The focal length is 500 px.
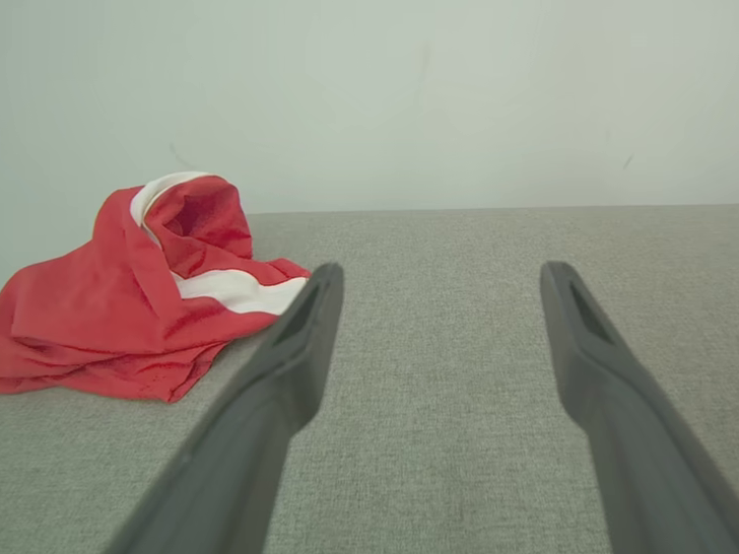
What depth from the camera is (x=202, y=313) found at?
307 millimetres

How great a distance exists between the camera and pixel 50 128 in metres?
0.653

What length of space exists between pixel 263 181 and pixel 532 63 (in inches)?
14.58

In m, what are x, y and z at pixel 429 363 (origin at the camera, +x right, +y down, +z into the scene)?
(0.035, 0.050, 0.283)

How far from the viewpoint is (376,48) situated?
0.576 m

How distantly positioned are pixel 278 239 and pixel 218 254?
0.092m

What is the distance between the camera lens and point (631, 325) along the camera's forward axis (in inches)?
11.46

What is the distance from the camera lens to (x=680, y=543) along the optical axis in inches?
2.14

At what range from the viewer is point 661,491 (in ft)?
0.197

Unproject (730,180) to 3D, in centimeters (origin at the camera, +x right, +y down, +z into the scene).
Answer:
(49.2, -13.3, 60.6)

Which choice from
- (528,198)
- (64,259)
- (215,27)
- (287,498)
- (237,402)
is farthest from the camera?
(528,198)

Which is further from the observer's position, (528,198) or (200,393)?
(528,198)

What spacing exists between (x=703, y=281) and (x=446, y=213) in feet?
0.757

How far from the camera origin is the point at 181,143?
650mm

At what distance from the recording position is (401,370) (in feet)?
0.925

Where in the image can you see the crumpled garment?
(111, 314)

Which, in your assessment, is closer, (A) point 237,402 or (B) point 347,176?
(A) point 237,402

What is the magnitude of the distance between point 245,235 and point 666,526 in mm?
355
